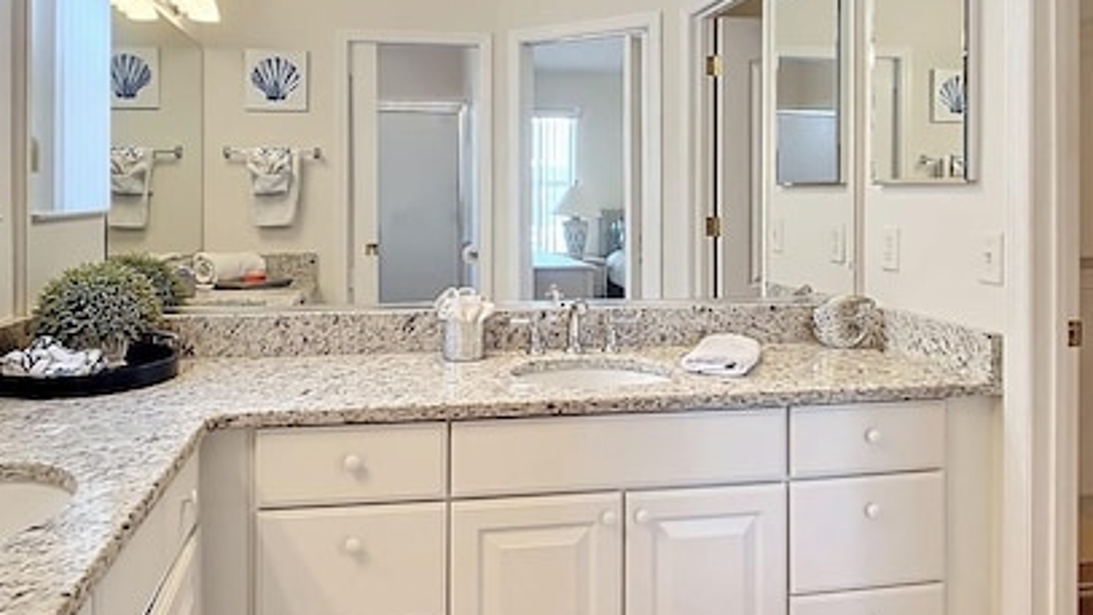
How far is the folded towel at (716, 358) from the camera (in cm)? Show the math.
Endpoints: (681, 358), (762, 358)
Physical size ≈ 18.7 cm
Size in the image = 762 − 681 = 81 px
Focal length ≈ 890 px
Depth = focal length × physical size / size in the image = 890 × 18.7 / 81 = 205.5 cm
